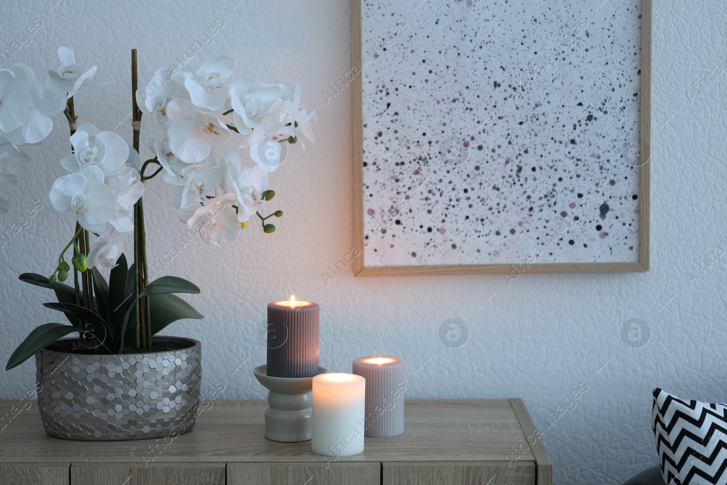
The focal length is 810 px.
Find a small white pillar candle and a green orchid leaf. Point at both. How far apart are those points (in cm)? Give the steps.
Small white pillar candle: at (337, 414), depth ~ 104.3 cm
Green orchid leaf: at (158, 289), depth ~ 106.2 cm
Gap in the image plane ~ 28.4 cm
Depth gap = 106.2 - 104.3 = 1.9 cm
Total distance = sqrt(gap in the image plane**2 + depth gap**2) = sqrt(28.4**2 + 1.9**2) = 28.5 cm
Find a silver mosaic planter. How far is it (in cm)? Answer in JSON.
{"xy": [120, 392], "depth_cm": 105.8}
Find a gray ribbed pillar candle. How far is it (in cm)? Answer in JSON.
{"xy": [382, 395], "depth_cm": 111.6}
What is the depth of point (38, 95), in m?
1.02
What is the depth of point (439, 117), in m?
1.29
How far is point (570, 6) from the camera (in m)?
1.28
